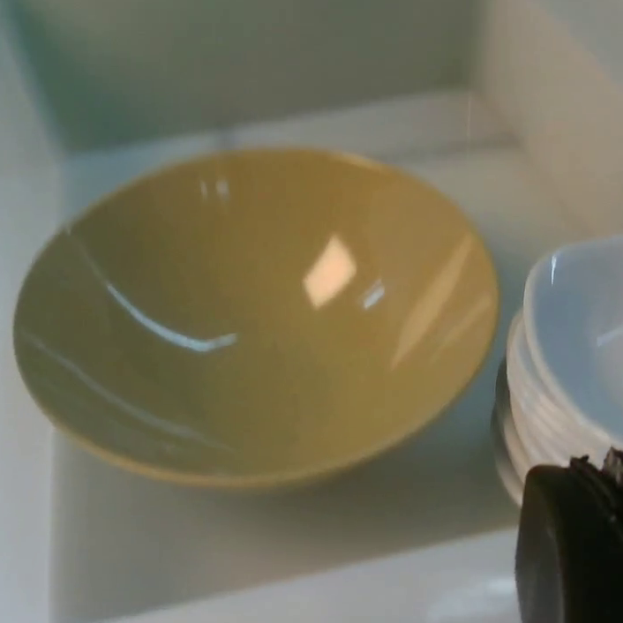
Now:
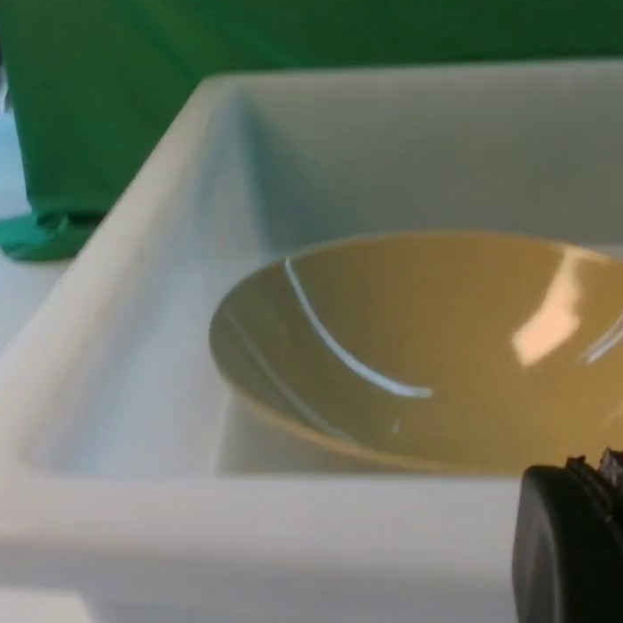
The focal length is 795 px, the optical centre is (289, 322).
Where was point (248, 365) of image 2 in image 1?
[46, 365]
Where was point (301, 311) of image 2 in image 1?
[96, 279]
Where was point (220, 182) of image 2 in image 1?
out of view
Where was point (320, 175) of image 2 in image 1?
[106, 77]
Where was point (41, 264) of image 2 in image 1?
out of view
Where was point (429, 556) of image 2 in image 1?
out of view
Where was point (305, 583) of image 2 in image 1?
out of view
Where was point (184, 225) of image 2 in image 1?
out of view
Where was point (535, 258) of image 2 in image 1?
[318, 185]
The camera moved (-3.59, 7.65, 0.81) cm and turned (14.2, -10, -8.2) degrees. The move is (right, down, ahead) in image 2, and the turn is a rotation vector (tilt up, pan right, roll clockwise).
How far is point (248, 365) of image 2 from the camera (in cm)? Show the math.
In image 1: (46, 365)
Lens distortion: small
With the camera's turn undone = (46, 365) rotated by (-14.2, 10, 8.2) degrees = (167, 538)
Shift in y = 538 − 365 = 173 px
Pixels from centre = 538 − 322 = 216 px
Depth = (focal length × move down − pixels from centre × move ahead) ÷ shift = (795 × 7.65 − 216 × 0.81) ÷ 173 = (6081.75 − 174.96) ÷ 173 = 5906.79 ÷ 173 = 34.1 cm
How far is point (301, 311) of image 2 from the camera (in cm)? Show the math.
In image 1: (96, 279)
Lens distortion: small
With the camera's turn undone = (96, 279) rotated by (-14.2, 10, 8.2) degrees = (231, 459)
Shift in y = 459 − 311 = 148 px
Pixels from centre = 459 − 322 = 137 px
Depth = (focal length × move down − pixels from centre × move ahead) ÷ shift = (795 × 7.65 − 137 × 0.81) ÷ 148 = (6081.75 − 110.97) ÷ 148 = 5970.78 ÷ 148 = 40.3 cm
